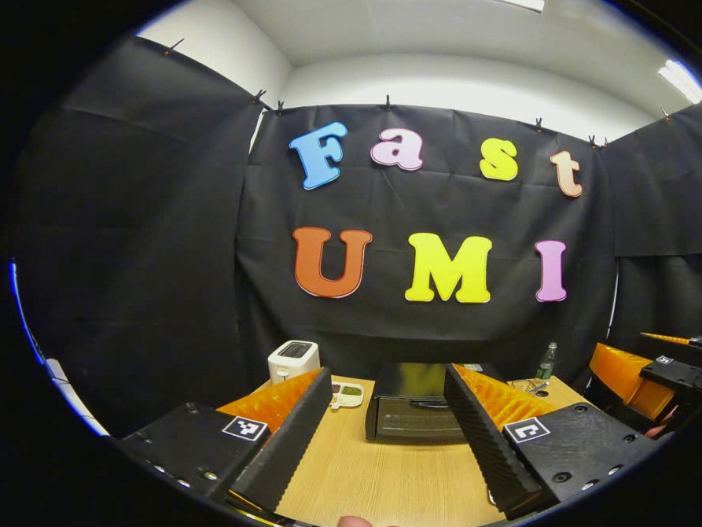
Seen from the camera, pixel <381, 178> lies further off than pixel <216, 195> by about 0.118 meters.
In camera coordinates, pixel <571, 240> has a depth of 0.680 meters.
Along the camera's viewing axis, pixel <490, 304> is 0.796 meters out.
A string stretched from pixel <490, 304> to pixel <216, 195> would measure 1.076 meters.
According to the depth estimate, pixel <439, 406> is 0.372 meters from the camera.
